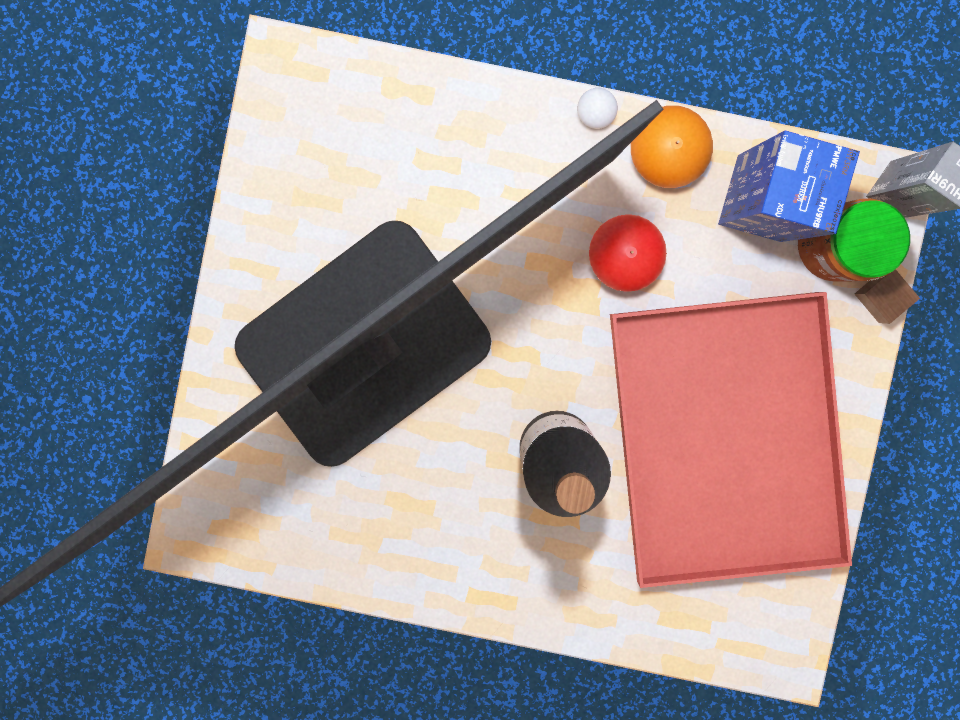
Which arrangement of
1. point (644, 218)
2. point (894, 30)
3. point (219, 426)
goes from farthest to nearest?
point (894, 30)
point (644, 218)
point (219, 426)

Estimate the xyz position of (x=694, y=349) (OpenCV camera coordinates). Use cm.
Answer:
(21.5, -1.1, 134.0)

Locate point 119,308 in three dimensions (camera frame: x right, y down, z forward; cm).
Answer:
(-59.4, -8.5, 220.0)

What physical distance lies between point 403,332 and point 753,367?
353 millimetres

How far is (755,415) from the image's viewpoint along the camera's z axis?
1343 mm

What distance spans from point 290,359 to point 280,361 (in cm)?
1.0

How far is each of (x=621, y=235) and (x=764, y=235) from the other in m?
0.151

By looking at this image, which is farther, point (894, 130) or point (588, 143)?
point (894, 130)

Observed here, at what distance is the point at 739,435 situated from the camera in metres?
1.344

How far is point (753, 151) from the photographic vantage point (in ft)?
4.082

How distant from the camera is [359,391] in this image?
1338mm

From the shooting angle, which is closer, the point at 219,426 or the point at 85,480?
the point at 219,426

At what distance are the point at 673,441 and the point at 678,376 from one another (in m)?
0.066

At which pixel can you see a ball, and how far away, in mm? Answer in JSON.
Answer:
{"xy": [597, 108], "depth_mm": 1291}

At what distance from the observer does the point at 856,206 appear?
1.199 meters

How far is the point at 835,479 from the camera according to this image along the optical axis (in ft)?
4.394

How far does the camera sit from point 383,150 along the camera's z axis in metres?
1.334

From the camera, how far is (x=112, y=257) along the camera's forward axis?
7.203 feet
